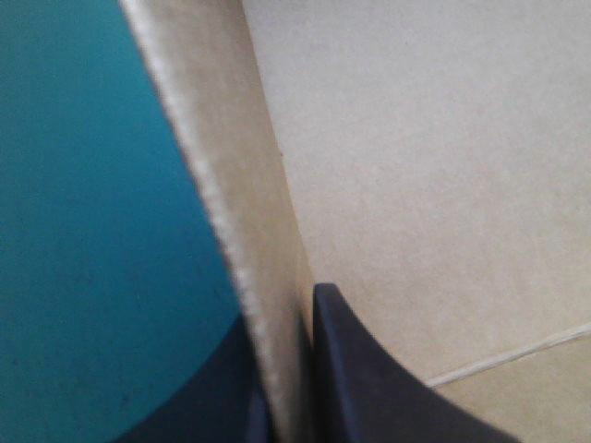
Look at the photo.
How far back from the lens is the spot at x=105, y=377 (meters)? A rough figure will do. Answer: About 0.29 m.
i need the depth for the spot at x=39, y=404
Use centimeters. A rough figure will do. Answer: About 30 cm.
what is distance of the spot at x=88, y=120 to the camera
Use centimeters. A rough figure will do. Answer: About 31 cm.
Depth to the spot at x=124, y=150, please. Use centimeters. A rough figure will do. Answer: About 30 cm.
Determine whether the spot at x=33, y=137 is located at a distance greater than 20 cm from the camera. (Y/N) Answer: Y.
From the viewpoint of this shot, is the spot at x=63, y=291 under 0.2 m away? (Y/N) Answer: N.
